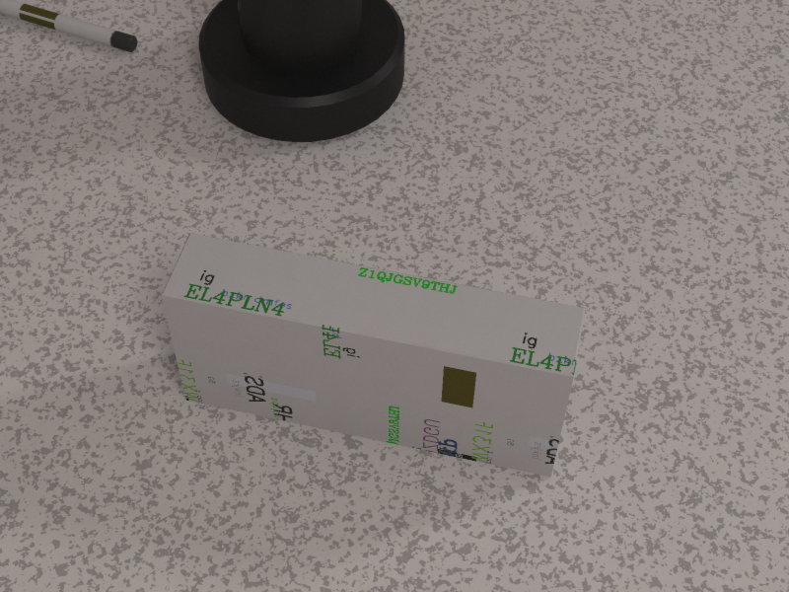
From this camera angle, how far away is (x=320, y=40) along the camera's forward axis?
0.663 metres

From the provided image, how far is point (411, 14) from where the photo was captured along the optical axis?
0.765m

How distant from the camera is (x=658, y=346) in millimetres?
602

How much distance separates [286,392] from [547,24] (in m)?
0.339

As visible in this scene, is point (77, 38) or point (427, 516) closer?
point (427, 516)

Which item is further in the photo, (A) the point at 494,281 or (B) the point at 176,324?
(A) the point at 494,281

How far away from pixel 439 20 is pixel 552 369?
1.131 ft

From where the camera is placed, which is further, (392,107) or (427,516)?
(392,107)

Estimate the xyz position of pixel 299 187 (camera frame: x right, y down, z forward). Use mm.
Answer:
(-54, -61, 669)

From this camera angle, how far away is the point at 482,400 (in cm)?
51.7

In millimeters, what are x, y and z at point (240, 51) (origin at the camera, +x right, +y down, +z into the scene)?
(-90, -143, 688)

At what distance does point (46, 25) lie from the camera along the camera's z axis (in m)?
0.748

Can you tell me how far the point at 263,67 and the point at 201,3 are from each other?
0.120 metres

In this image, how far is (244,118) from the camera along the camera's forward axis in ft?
2.244

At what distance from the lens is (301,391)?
54.7cm

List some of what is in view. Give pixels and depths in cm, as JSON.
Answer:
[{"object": "box", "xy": [373, 352], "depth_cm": 50.9}]

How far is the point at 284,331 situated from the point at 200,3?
1.115 feet

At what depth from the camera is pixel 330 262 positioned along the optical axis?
524 millimetres
